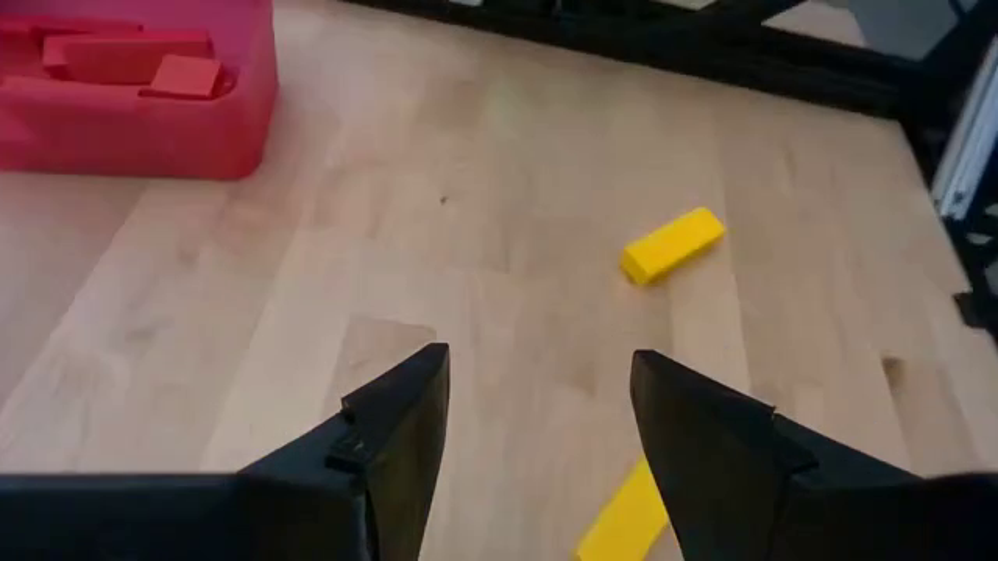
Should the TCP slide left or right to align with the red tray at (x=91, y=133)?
Left
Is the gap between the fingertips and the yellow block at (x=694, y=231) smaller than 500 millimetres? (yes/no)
Yes
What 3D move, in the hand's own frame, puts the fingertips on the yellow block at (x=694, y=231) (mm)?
114 millimetres right; 24 millimetres down; 225 millimetres forward
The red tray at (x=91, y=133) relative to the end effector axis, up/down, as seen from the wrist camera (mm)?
40 millimetres up
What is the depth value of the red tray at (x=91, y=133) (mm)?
271 millimetres
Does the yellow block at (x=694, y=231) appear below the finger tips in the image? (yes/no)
No
